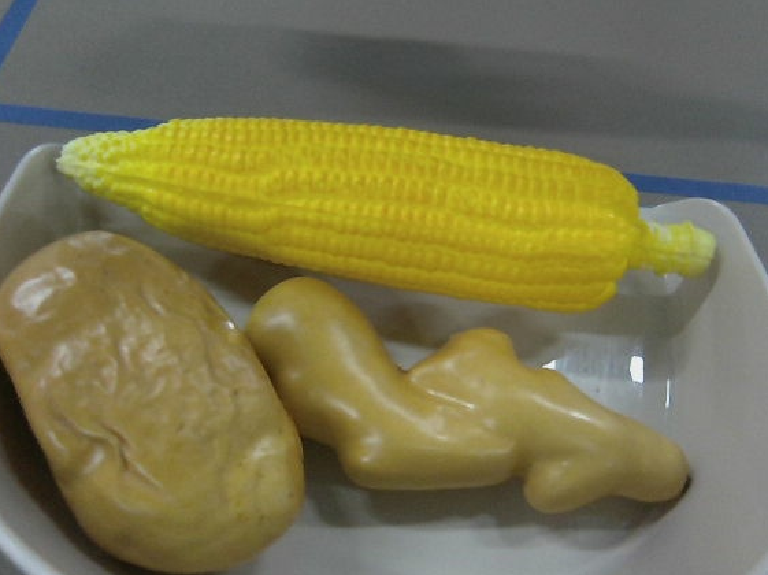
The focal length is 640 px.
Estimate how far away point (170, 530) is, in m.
0.132
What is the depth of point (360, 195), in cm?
17.9
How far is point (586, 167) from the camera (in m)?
0.193
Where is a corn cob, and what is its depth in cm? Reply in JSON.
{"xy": [459, 216], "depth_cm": 18.1}
